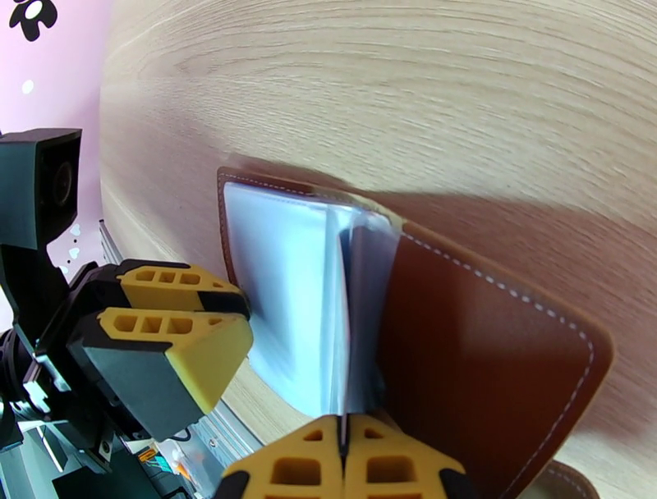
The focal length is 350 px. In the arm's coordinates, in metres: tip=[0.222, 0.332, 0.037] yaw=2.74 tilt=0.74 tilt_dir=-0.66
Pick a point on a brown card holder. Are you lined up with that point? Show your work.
Brown card holder: pixel (493, 366)
Spot straight below the gripper: (396, 389)
Offset right in the picture ~ 0.030 m
Offset up in the picture ~ 0.021 m
Picture right, in the arm's axes = (cos(yaw), sin(yaw)) = (cos(2.74), sin(2.74)) = (-0.920, 0.391)
Picture up, in the arm's axes = (-sin(yaw), cos(yaw)) = (-0.391, -0.920)
Move = offset right * picture right + offset up * picture up = 0.030 * (-0.920, 0.391) + 0.021 * (-0.391, -0.920) = (-0.036, -0.008) m
Target = tip + move = (0.222, 0.332) + (-0.036, -0.008) = (0.186, 0.324) m
Distance to move = sqrt((-0.036)**2 + (-0.008)**2) = 0.037 m
Lined up (within 0.02 m)? 0.037 >= 0.02, so no
